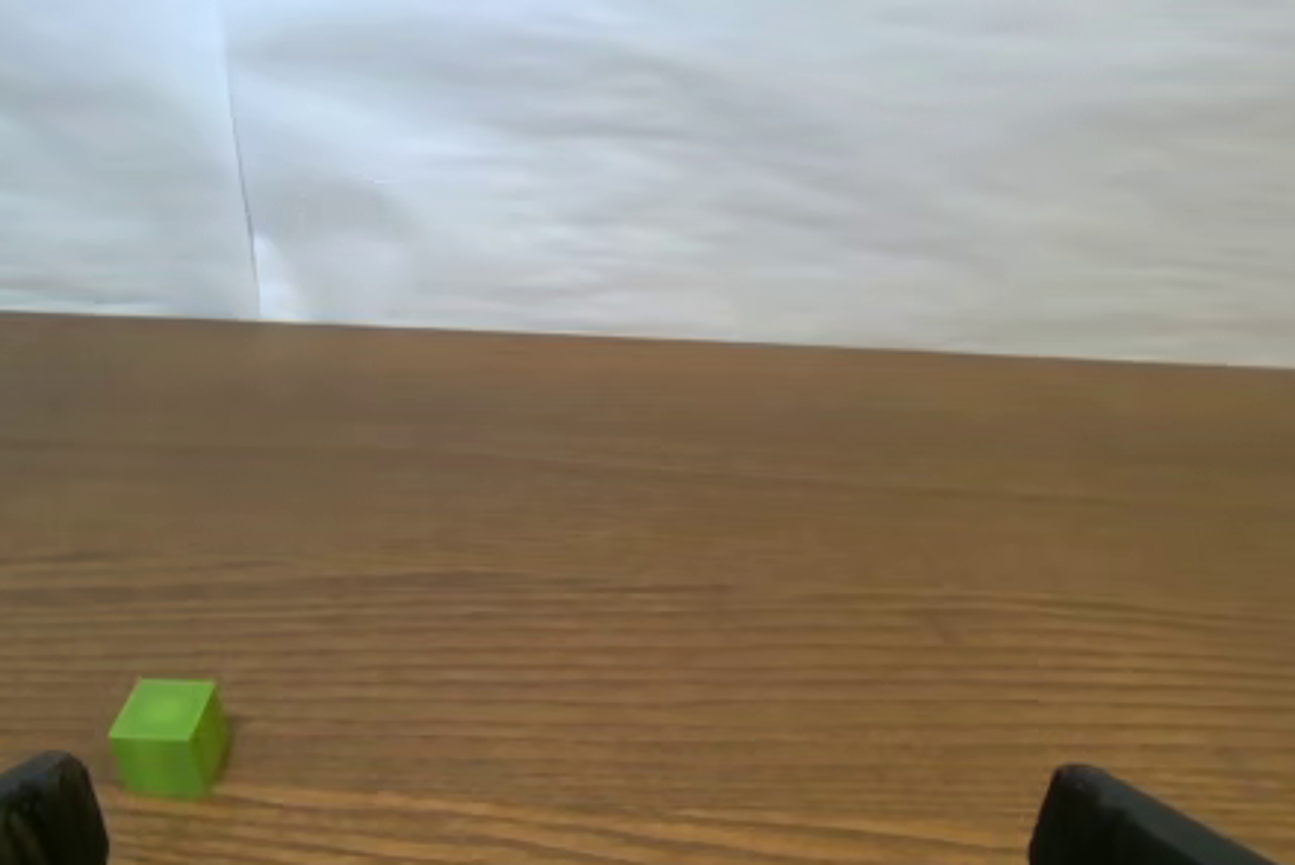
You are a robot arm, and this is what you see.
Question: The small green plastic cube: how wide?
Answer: 3.6 centimeters

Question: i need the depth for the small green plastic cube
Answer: 29.8 centimeters

